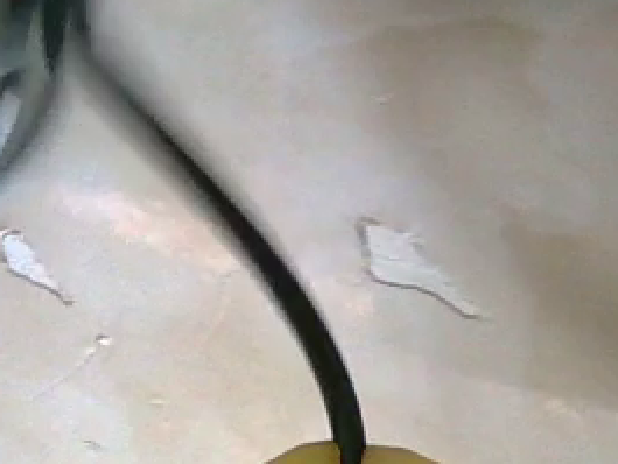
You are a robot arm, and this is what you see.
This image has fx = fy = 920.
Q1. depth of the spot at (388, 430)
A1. 11.6 cm

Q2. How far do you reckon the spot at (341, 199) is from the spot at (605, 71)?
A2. 3.3 cm

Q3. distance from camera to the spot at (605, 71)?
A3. 9.2 cm

